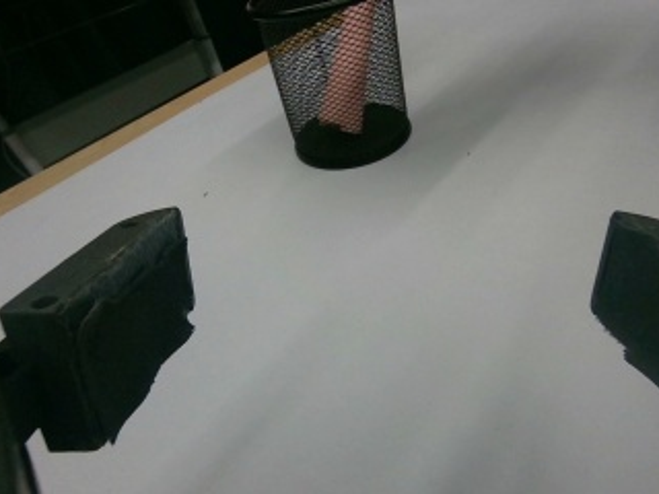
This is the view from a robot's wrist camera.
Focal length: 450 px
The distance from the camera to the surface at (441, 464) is 142 millimetres.
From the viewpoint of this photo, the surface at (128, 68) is 1701 millimetres away.
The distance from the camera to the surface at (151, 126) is 461 millimetres.
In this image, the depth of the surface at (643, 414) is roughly 137 millimetres.
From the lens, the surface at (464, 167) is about 264 millimetres away.
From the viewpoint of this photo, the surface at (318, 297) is 212 millimetres away.
